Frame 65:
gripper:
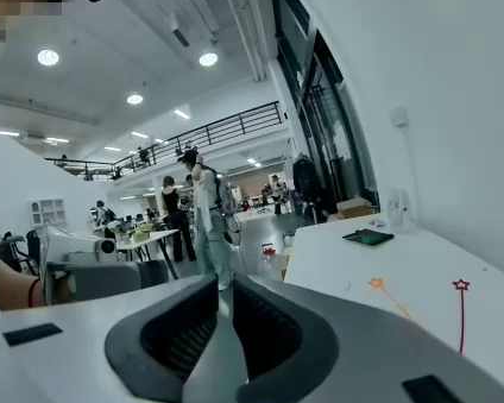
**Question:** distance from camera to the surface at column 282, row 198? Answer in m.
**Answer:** Around 5.37 m.

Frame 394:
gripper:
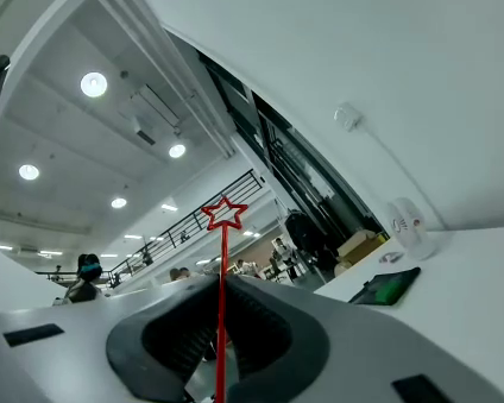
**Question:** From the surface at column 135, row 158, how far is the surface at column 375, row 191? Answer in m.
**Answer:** Around 5.50 m.

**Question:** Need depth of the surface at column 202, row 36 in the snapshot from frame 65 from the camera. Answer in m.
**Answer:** Around 3.23 m.

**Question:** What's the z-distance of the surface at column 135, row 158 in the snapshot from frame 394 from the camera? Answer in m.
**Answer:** Around 4.43 m.

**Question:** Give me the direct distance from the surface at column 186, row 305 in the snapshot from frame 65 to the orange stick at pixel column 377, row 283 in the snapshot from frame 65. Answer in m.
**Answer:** Around 0.55 m.

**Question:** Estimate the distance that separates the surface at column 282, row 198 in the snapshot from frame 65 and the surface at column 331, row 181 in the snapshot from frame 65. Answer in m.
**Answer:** Around 2.31 m.

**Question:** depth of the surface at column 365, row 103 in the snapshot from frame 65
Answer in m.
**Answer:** Around 0.96 m.

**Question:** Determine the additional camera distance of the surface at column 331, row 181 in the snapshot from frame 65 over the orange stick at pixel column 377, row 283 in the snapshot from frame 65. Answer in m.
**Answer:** Around 2.70 m.

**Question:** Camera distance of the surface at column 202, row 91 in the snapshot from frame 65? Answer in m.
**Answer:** Around 4.86 m.

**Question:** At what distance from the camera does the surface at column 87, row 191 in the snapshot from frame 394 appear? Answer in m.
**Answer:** Around 4.06 m.

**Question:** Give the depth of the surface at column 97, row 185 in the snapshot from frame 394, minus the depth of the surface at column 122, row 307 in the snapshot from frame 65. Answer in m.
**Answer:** 4.10 m.

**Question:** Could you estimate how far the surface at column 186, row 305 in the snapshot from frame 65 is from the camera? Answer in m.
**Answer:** Around 0.08 m.

